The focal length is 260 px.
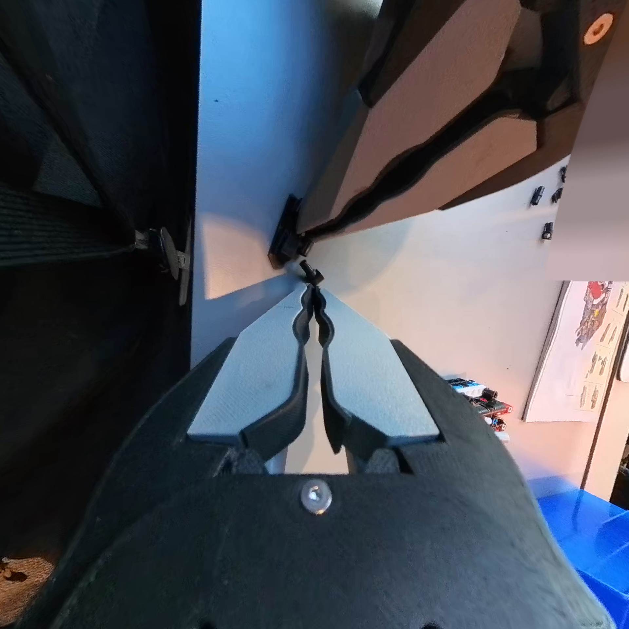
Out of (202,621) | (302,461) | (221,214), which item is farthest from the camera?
(302,461)

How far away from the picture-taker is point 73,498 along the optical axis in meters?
0.128

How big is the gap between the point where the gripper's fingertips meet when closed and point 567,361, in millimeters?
355

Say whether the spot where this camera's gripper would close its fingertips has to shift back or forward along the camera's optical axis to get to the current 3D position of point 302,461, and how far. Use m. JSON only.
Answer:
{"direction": "forward", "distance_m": 0.019}

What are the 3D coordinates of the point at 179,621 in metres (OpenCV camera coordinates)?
(-0.019, 0.043, 0.037)

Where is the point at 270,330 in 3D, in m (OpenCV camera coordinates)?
(-0.017, 0.006, 0.100)

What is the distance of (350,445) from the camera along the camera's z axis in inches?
2.83

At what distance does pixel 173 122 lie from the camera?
4.39 inches

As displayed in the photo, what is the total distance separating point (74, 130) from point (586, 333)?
48.4 cm

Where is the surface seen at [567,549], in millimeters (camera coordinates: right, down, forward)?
(245, 228, 255)

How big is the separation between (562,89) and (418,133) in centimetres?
4.6

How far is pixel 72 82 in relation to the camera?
2.88 inches

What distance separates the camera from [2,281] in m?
0.083

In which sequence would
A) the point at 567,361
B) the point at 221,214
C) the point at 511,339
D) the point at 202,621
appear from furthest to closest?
the point at 567,361 > the point at 511,339 > the point at 221,214 > the point at 202,621

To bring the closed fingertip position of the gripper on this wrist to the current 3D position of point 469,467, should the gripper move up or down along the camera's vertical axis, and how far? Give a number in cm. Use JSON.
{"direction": "down", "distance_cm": 4.8}

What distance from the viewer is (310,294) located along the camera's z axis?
0.422 feet

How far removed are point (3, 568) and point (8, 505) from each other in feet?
3.312

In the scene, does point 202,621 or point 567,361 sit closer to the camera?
point 202,621

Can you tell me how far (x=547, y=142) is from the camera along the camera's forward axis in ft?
0.332

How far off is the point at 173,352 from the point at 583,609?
14.4 centimetres

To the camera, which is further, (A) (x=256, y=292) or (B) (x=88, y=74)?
(A) (x=256, y=292)

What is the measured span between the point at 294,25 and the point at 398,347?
158 millimetres

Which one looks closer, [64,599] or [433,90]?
[64,599]

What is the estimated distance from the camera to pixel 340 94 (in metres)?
0.141

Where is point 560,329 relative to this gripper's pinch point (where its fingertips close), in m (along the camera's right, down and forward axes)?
(0.274, 0.030, 0.141)

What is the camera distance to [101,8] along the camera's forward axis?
7.8 cm

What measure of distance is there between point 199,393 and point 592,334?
466 millimetres
